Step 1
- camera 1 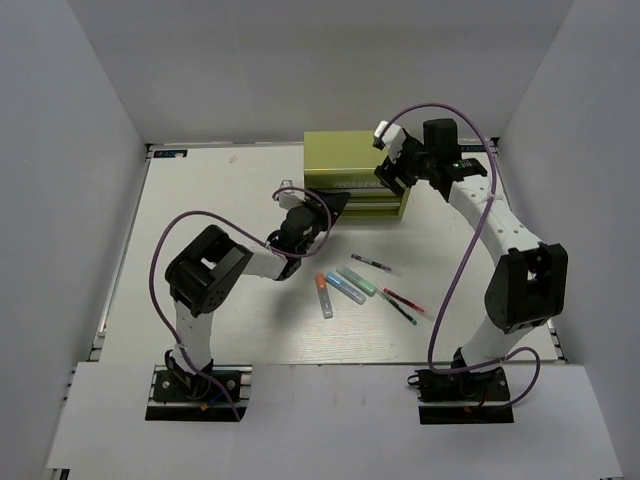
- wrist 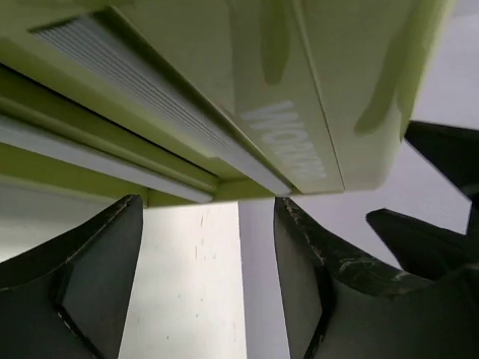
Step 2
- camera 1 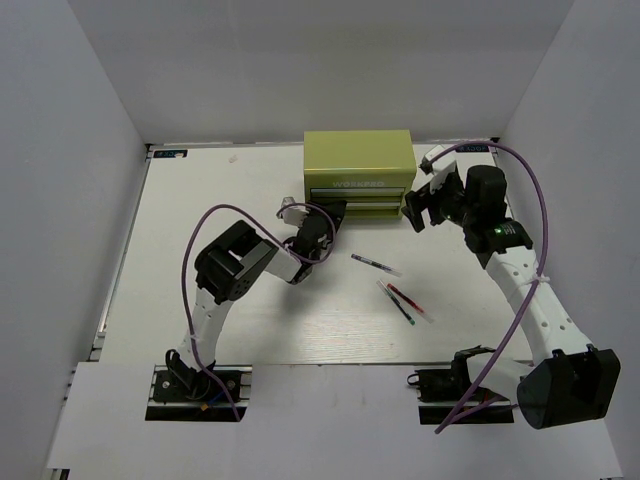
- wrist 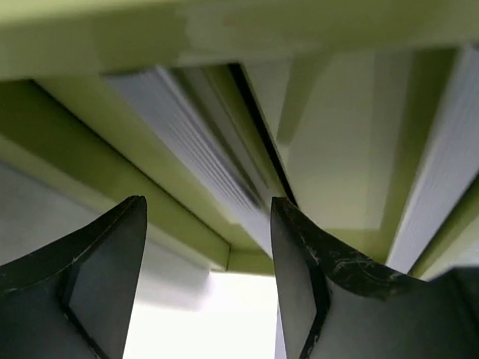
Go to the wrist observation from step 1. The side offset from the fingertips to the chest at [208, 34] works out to 3 millimetres to the right.
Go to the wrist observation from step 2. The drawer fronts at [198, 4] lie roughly 102 millimetres from the fingertips.
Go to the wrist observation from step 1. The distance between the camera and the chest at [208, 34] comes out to 80 millimetres.
